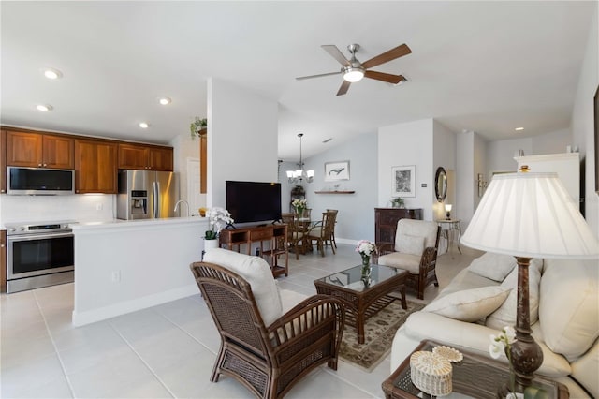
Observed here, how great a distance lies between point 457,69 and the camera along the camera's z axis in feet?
12.1

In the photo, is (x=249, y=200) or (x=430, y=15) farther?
(x=249, y=200)

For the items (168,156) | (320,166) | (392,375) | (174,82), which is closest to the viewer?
(392,375)

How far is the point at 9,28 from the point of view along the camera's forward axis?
2637 mm

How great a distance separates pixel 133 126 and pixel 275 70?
2.98m

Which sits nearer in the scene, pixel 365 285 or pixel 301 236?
pixel 365 285

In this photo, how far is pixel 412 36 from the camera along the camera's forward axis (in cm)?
297

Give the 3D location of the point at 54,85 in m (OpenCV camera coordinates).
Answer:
(-3.17, -1.47, 3.60)

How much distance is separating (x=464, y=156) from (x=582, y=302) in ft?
22.8

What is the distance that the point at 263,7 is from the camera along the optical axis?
2.54 meters

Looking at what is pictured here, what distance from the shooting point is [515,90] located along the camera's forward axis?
14.0ft

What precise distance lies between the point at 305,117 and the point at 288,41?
8.96 feet

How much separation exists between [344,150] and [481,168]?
3.78m

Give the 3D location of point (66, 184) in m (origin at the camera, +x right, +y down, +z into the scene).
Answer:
(-3.77, -0.23, 4.50)

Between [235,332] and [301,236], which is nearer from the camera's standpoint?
[235,332]

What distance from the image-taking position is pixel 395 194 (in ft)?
20.9

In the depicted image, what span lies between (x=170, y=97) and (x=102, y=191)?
2148 mm

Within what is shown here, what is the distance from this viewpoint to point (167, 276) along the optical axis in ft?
11.8

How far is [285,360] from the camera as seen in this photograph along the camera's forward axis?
5.69 ft

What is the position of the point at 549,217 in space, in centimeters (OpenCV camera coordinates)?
(91, 7, 101)

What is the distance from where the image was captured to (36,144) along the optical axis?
4.26 metres

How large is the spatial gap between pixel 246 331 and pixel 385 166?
5.60 m

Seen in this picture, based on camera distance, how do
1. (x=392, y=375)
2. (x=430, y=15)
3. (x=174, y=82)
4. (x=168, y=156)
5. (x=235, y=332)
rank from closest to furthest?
1. (x=392, y=375)
2. (x=235, y=332)
3. (x=430, y=15)
4. (x=174, y=82)
5. (x=168, y=156)
